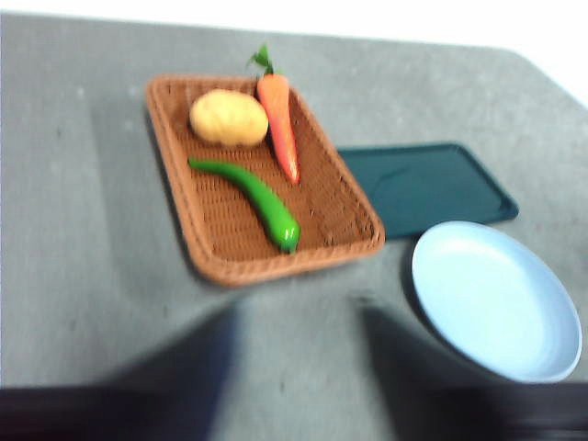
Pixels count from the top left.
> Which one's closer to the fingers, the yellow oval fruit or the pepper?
pepper
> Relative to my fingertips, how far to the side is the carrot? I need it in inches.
1.1 to the left
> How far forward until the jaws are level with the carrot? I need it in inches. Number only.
16.3
